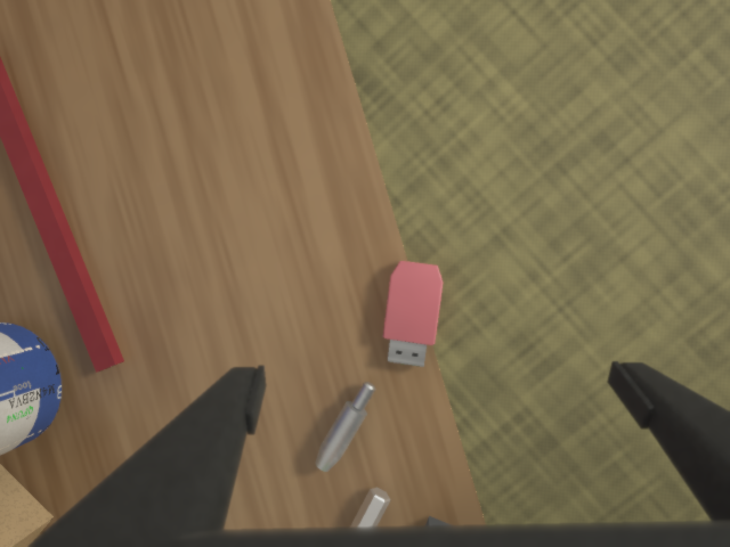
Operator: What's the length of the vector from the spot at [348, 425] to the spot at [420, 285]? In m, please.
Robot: 0.060 metres
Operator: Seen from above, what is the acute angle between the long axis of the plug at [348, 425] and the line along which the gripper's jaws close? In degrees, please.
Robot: 60°
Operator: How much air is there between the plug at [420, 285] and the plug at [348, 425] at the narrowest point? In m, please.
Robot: 0.011 metres
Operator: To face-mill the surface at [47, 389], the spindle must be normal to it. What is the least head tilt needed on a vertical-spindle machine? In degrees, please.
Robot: 90°
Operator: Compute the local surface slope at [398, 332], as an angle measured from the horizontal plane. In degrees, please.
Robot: 0°
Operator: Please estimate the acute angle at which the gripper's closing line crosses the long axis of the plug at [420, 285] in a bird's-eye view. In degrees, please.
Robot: 82°
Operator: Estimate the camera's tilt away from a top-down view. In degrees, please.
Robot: 8°
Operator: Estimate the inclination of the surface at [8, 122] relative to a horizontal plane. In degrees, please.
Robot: 1°
